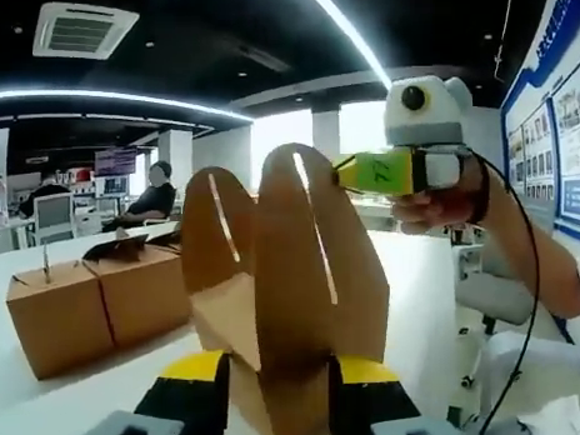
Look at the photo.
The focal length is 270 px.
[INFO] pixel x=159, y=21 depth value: 75 in
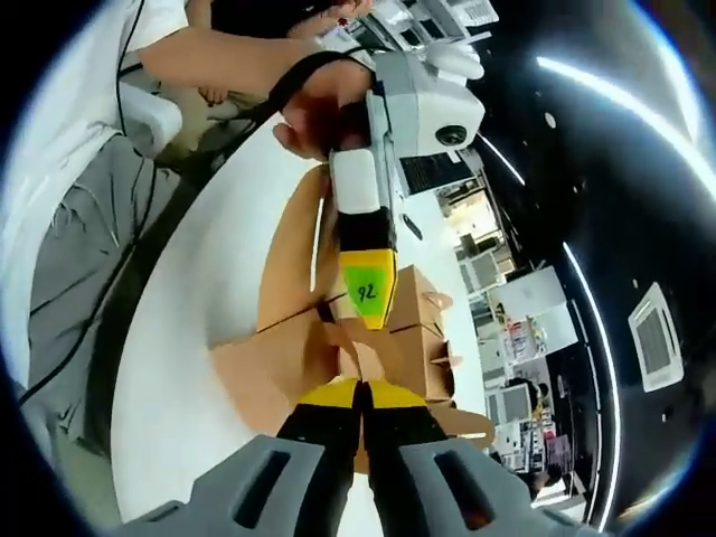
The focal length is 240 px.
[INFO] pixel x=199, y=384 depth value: 5 in
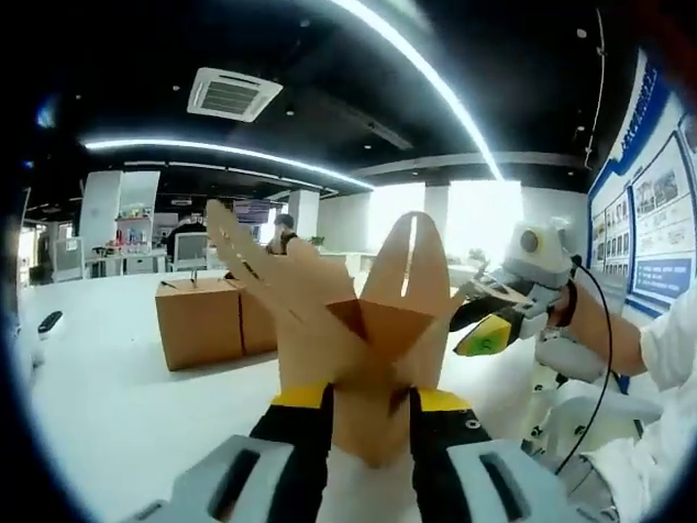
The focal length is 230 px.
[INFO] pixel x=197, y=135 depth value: 103 in
